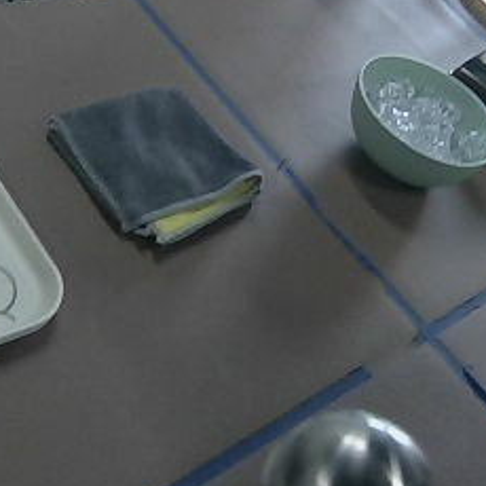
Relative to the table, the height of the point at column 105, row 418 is 0.0 cm.
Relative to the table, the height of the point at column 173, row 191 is 1.6 cm.
